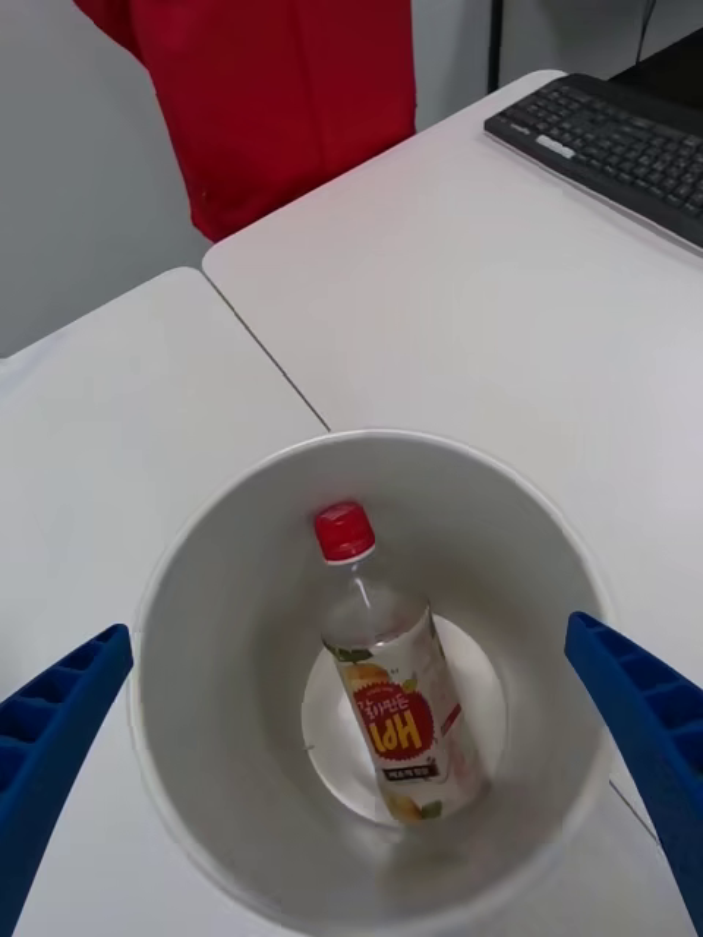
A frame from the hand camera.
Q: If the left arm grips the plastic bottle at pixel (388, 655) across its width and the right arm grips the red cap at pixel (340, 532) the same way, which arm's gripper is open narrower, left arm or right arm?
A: right arm
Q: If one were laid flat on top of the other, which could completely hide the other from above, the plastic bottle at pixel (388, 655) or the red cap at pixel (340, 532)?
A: the plastic bottle
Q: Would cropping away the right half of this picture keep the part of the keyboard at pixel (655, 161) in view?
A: no
